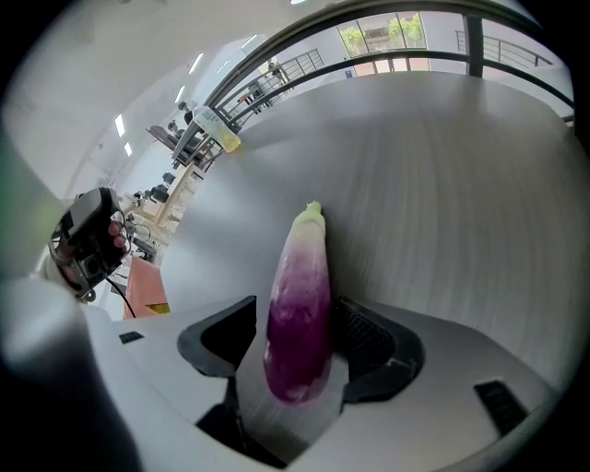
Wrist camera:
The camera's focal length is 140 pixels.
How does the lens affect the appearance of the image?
The image shows strong fisheye distortion, with curved lines and dark corners.
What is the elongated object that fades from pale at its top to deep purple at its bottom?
It appears to be an eggplant, or a model of one.
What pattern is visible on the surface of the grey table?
The grey table surface has a fine, streaked pattern resembling wood grain.
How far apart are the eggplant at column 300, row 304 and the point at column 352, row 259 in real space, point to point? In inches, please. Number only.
2
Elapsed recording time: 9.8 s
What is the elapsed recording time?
The elapsed recording time is 9.8 seconds.
